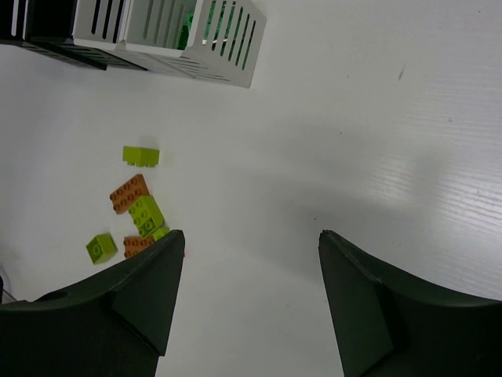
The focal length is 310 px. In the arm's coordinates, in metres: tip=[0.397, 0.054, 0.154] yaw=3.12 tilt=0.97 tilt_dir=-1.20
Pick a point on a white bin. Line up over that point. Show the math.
White bin: at (227, 39)
Spot straight below the gripper: (336, 215)
Offset right in the image ~ -0.083 m
Offset up in the image ~ 0.163 m
Image right, in the arm's axes = (cos(yaw), sin(yaw)) = (cos(3.12), sin(3.12)) = (-1.000, 0.022)
Image up, in the arm's axes = (-sin(yaw), cos(yaw)) = (-0.022, -1.000)
Move = offset right * image right + offset up * image up = -0.083 * (-1.000, 0.022) + 0.163 * (-0.022, -1.000) = (0.079, -0.165) m
New position = tip + move = (0.397, 0.054) + (0.079, -0.165) = (0.476, -0.111) m
Length of the move = sqrt(0.079**2 + (-0.165)**2) = 0.183 m
Lined up already (within 0.02 m)? 0.183 >= 0.02, so no
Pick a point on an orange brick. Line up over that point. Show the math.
Orange brick: at (129, 194)
Spot straight below the gripper: (336, 215)
Offset right in the image ~ -0.271 m
Offset up in the image ~ 0.023 m
Image right, in the arm's axes = (cos(yaw), sin(yaw)) = (cos(3.12), sin(3.12)) = (-1.000, 0.022)
Image up, in the arm's axes = (-sin(yaw), cos(yaw)) = (-0.022, -1.000)
Move = offset right * image right + offset up * image up = -0.271 * (-1.000, 0.022) + 0.023 * (-0.022, -1.000) = (0.270, -0.029) m
New position = tip + move = (0.397, 0.054) + (0.270, -0.029) = (0.667, 0.025) m
Length of the move = sqrt(0.270**2 + (-0.029)**2) = 0.272 m
Lined up already (within 0.02 m)? 0.272 >= 0.02, so no
